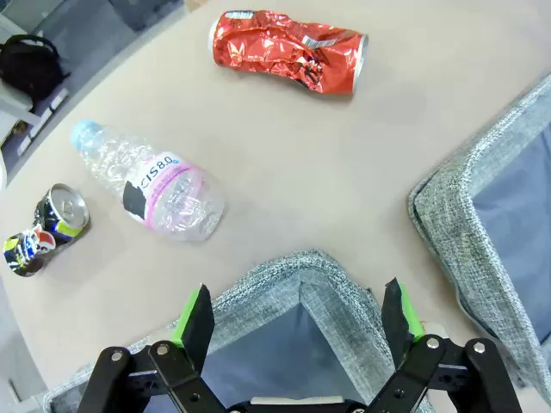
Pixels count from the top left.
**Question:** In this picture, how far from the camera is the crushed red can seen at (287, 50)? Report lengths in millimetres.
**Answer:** 222 millimetres

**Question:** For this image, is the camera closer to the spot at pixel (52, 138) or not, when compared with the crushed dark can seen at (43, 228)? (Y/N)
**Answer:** N

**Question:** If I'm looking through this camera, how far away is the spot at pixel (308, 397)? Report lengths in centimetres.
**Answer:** 22.1 centimetres

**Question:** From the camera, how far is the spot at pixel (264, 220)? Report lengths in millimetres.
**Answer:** 247 millimetres

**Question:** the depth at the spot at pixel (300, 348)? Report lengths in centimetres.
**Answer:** 22.6 centimetres

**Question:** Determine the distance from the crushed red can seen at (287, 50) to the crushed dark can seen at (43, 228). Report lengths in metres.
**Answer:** 0.269 metres

